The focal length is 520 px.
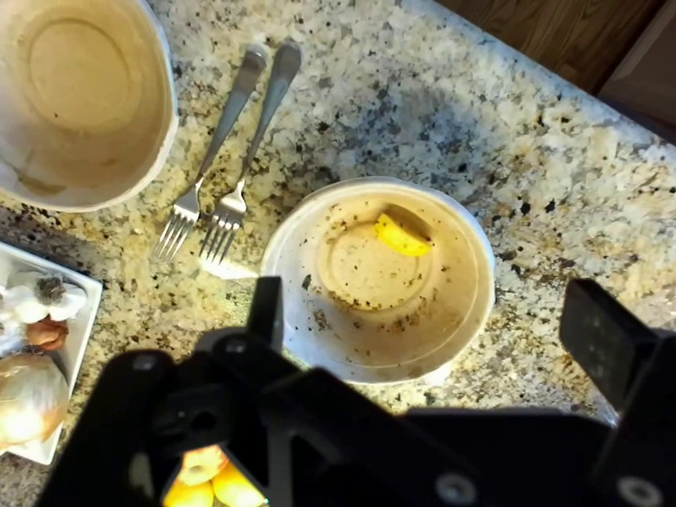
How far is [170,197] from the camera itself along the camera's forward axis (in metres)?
0.48

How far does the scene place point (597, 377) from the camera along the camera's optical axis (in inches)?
5.56

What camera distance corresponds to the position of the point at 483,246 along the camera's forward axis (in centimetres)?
42.3

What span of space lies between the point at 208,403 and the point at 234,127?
37.2 cm

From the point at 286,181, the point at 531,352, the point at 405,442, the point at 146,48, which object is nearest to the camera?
the point at 405,442

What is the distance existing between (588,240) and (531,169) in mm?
91

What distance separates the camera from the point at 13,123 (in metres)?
0.44

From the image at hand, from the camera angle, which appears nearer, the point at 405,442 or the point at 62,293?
the point at 405,442

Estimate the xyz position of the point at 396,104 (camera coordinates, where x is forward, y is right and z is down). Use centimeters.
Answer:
(43.7, 4.9, -12.6)

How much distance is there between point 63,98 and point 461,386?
0.47 m

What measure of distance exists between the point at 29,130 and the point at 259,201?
0.21 m

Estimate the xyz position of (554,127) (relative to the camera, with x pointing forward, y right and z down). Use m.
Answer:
(0.439, 0.182, -0.106)

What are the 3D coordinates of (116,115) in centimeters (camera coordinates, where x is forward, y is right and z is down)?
(44.4, -19.2, -11.9)

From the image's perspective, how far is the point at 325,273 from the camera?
506 mm

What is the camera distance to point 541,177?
45.8 cm

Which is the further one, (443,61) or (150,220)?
(150,220)

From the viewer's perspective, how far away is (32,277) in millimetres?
489

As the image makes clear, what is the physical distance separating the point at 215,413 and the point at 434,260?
394 mm

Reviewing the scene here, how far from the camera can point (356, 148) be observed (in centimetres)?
45.4

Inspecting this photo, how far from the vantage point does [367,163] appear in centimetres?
45.9

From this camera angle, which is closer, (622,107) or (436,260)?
(436,260)

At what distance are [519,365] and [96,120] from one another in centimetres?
47.2

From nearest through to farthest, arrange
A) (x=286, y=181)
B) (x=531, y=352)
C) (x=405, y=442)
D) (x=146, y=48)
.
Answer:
1. (x=405, y=442)
2. (x=146, y=48)
3. (x=286, y=181)
4. (x=531, y=352)
